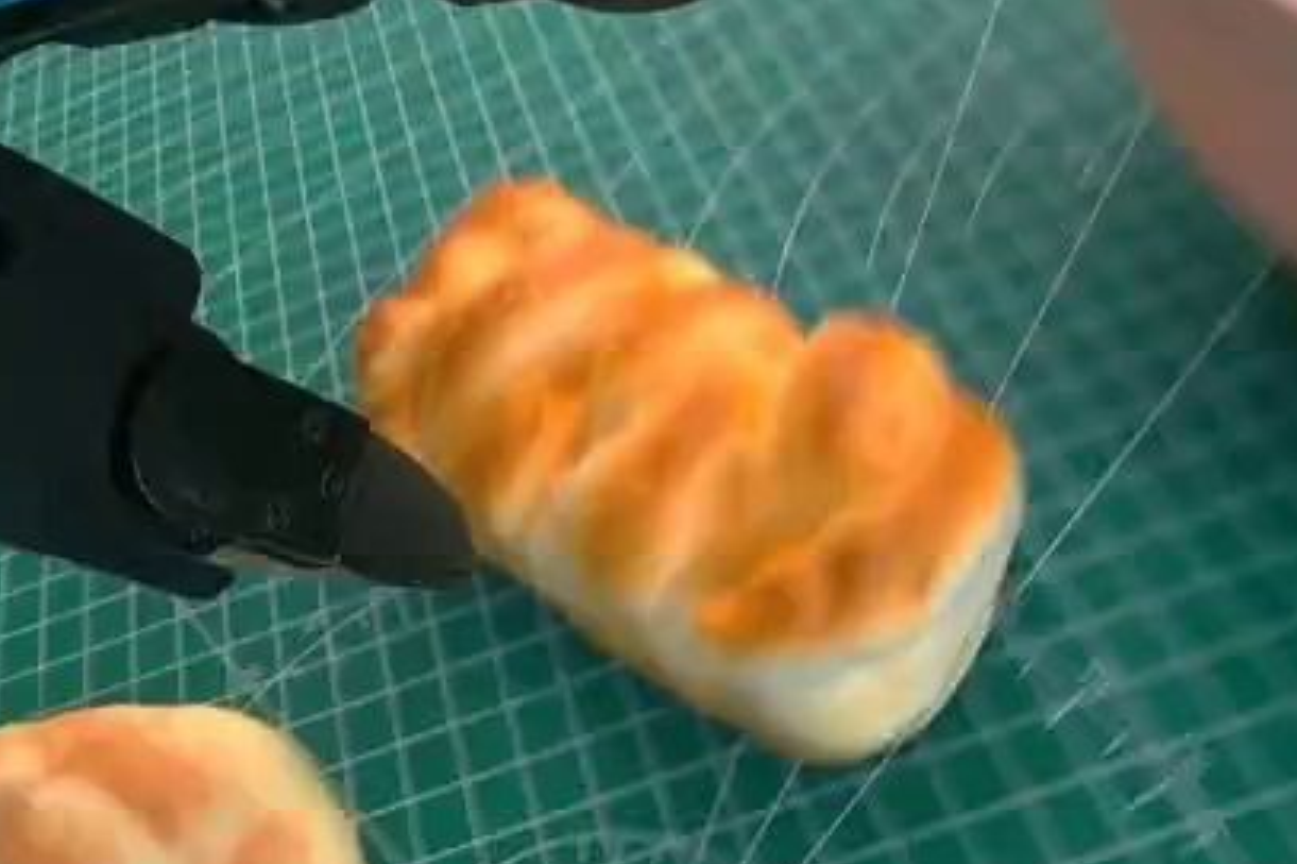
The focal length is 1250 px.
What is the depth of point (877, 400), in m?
0.17
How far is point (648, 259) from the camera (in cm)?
19.6
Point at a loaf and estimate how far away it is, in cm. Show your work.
Location: (772, 511)
Edges: (420, 268), (983, 636)
Size in the image = √((983 - 420)² + (636 - 268)²) = 673 px
True size ≈ 10.1 cm
Depth = focal length × true size / size in the image = 1250 × 10.1 / 673 = 18.8 cm
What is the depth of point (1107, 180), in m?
0.24
